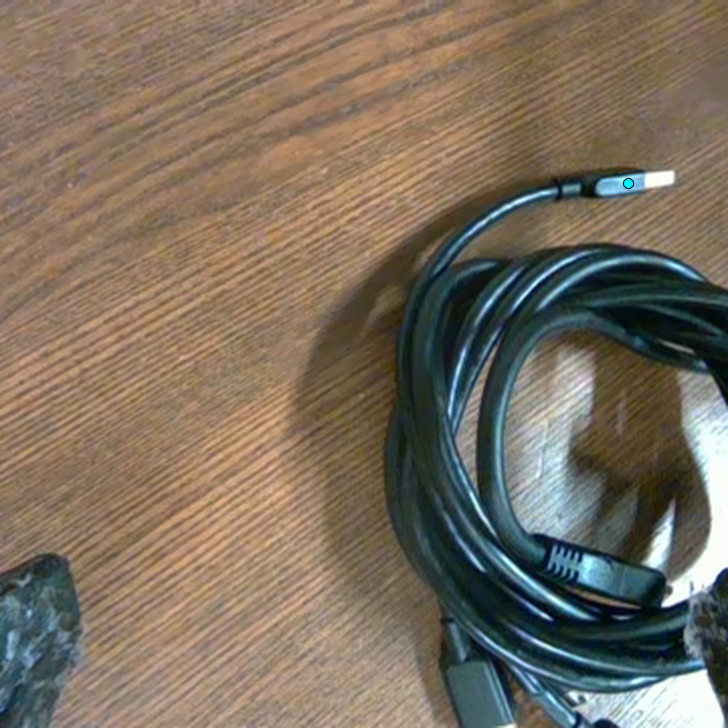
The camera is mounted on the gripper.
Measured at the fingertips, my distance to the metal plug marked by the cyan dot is 157 mm.
